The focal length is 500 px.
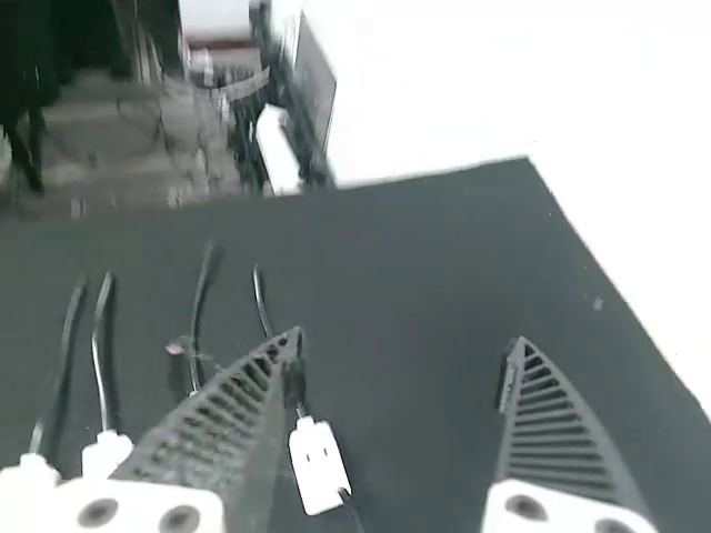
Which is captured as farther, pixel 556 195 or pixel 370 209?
pixel 556 195

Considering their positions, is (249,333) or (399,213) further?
(399,213)

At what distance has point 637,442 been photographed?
14.69 inches

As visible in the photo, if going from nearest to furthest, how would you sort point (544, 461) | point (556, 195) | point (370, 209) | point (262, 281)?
point (544, 461)
point (262, 281)
point (370, 209)
point (556, 195)

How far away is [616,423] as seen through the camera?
1.243ft

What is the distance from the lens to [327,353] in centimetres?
37.4

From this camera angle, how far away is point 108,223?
0.403 metres

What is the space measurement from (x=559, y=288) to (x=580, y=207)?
0.480 ft

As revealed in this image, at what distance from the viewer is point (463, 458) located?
35.1cm

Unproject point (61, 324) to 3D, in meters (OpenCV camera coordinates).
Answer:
(-0.201, 0.046, 0.355)

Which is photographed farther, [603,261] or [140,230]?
[603,261]

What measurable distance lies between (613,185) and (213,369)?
1.328 ft

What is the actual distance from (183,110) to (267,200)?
4.458ft

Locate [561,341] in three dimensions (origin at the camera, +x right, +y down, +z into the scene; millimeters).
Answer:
(169, 66, 404)

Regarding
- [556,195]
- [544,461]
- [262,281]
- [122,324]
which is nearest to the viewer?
[544,461]

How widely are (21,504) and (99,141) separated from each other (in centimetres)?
146.1

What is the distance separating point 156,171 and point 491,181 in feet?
4.112

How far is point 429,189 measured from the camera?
1.558ft

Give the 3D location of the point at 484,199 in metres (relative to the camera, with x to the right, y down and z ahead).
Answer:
(0.128, -0.056, 0.477)

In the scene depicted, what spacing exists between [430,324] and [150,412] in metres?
0.210

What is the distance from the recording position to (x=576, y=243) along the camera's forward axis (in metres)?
0.461

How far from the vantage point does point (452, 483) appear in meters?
0.342

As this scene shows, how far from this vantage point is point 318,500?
321mm
